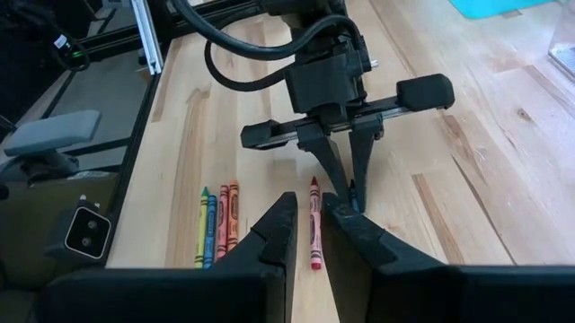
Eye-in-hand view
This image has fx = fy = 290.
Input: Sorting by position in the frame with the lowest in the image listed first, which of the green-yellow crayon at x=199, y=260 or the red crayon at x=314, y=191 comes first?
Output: The green-yellow crayon.
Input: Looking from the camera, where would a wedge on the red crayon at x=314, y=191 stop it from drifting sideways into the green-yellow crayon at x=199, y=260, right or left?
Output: Left.
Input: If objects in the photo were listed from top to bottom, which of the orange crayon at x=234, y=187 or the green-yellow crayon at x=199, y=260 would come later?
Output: The green-yellow crayon.
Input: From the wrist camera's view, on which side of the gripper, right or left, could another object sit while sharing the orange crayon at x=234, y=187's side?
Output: Left.
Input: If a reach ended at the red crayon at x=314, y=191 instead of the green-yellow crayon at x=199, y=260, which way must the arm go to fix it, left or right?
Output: Left.
